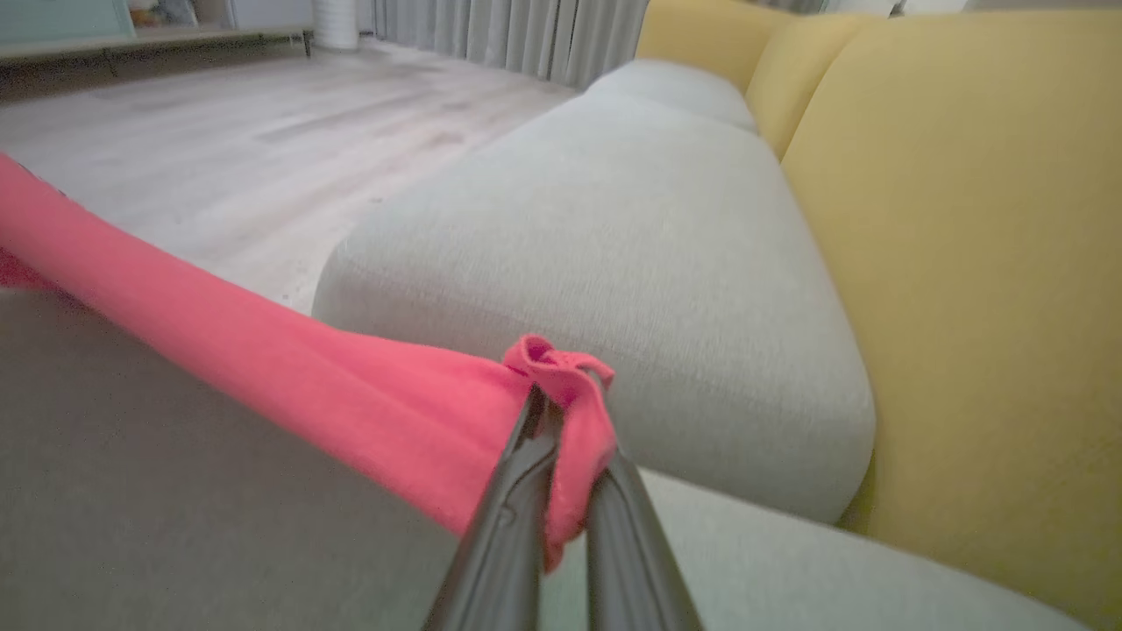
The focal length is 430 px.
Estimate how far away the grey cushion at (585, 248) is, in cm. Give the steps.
True span ≈ 50.1 cm
Edges: (432, 179), (865, 374)
Apparent span = sqrt((865 - 432)^2 + (374 - 179)^2) = 475 px
Depth = focal length * true span / apparent span = 430 * 50.1 / 475 = 45.4 cm
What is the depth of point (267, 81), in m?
1.859
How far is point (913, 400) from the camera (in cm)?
38.2
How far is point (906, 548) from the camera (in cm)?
35.5
